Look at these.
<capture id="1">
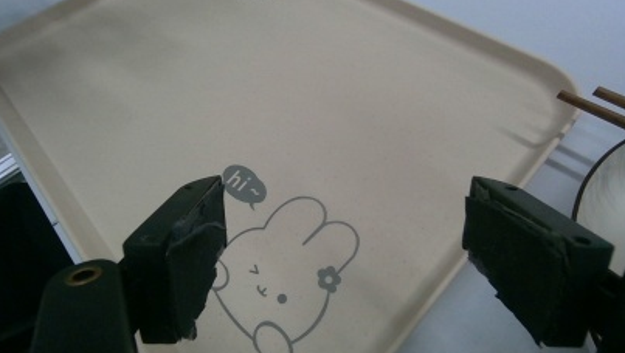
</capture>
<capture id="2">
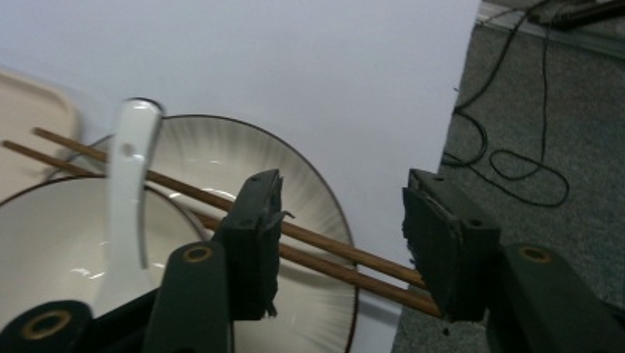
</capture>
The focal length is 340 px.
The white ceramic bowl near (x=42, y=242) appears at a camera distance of 142 millimetres.
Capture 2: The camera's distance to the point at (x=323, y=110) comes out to 235 millimetres.
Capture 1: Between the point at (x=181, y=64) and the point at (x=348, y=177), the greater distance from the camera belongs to the point at (x=181, y=64).
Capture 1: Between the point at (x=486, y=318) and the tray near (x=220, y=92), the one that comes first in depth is the point at (x=486, y=318).
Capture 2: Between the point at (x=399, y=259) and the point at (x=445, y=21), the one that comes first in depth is the point at (x=399, y=259).
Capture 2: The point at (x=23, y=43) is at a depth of 254 millimetres.
